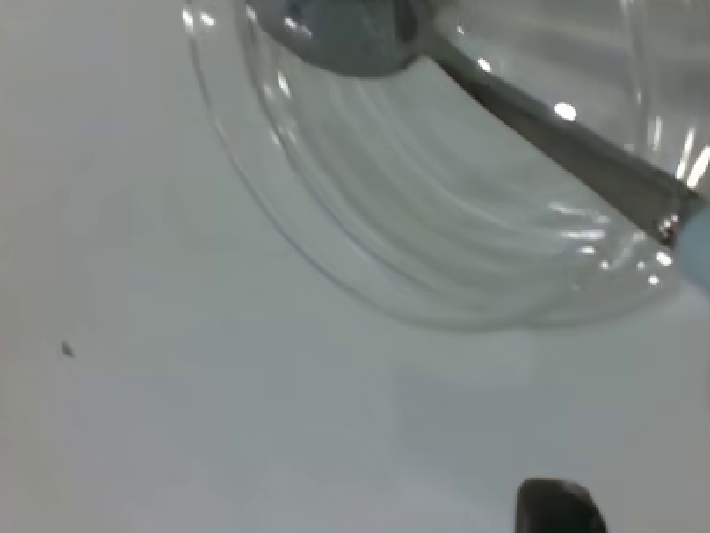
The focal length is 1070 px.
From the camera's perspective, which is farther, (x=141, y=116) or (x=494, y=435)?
(x=141, y=116)

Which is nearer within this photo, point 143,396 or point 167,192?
point 167,192

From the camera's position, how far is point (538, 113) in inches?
6.05

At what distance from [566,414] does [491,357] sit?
15 millimetres

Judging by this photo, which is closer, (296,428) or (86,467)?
(296,428)

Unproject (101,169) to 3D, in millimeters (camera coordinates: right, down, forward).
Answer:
(-55, -21, 230)

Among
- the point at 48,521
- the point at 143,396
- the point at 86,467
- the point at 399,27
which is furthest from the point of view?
the point at 48,521

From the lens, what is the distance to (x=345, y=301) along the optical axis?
0.650ft

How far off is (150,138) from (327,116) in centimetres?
5.0

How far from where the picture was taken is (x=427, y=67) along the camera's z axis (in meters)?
0.163

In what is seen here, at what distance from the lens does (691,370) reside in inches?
6.15

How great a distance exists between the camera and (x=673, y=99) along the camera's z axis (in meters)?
0.141

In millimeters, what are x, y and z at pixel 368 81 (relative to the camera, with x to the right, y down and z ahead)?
(2, -30, 172)

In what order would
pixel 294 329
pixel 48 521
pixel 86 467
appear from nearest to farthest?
pixel 294 329 < pixel 86 467 < pixel 48 521

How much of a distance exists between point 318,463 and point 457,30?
10.4 centimetres

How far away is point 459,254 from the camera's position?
0.175 meters

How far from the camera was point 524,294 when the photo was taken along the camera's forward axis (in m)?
0.170

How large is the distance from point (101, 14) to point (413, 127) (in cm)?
7.5

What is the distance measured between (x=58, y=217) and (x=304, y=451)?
0.266 ft

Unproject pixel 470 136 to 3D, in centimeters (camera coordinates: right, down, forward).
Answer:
(1.8, -2.0, 16.4)

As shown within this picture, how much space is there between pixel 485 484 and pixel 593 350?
4.1 cm

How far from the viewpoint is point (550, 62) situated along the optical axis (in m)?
0.149

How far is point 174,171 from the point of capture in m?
0.214
